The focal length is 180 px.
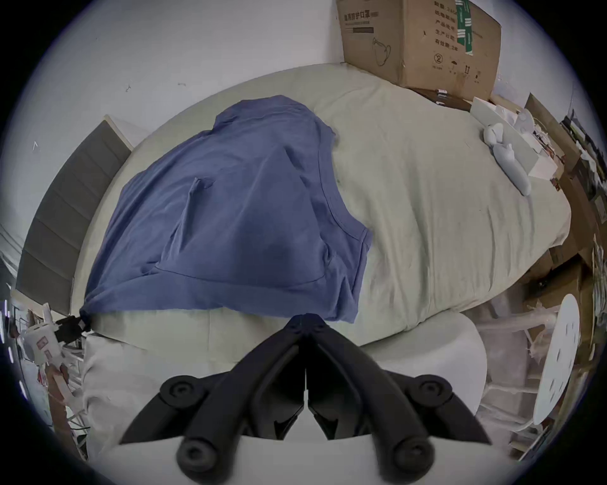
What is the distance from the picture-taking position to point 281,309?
0.16 meters

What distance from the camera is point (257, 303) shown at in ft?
0.55

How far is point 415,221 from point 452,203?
7.1cm

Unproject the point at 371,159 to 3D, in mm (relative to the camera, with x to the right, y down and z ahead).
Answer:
(96, -118, 226)

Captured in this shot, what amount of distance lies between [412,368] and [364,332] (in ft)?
0.19

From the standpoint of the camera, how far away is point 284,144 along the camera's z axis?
26.4 cm

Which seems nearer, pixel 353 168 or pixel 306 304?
pixel 306 304

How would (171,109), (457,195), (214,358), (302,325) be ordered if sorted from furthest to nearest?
(171,109)
(457,195)
(214,358)
(302,325)

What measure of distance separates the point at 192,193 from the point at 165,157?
12.99 inches

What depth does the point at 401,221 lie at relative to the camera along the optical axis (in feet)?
0.58

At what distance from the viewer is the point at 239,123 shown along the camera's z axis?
32.9 centimetres

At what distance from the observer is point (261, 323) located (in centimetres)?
16.5

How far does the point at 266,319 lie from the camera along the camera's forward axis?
166 millimetres

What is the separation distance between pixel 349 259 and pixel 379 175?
12.4cm

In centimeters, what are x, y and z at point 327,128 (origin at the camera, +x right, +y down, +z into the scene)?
(4.2, -20.2, 27.2)

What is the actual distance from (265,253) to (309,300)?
6.7cm

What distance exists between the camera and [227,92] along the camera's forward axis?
62.4cm

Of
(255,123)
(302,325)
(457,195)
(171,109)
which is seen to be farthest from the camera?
(171,109)

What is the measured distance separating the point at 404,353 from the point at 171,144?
762mm

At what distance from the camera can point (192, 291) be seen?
0.18 meters

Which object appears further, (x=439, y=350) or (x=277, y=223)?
(x=277, y=223)

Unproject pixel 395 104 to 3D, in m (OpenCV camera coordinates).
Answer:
(0.217, -0.327, 0.306)

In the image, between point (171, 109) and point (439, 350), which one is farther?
point (171, 109)
